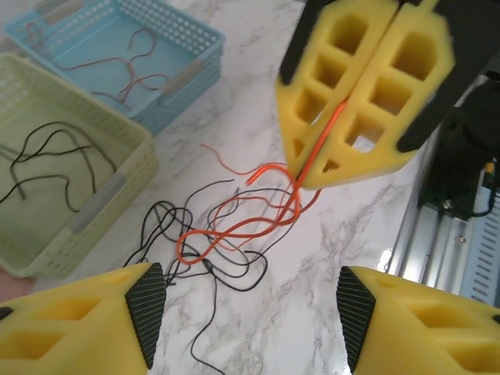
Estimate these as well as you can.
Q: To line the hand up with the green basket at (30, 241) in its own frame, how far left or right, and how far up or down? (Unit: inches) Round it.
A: It's 12 inches to the left and 7 inches down in the gripper's frame.
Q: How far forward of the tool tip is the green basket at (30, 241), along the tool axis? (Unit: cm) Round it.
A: Roughly 24 centimetres ahead of the tips.
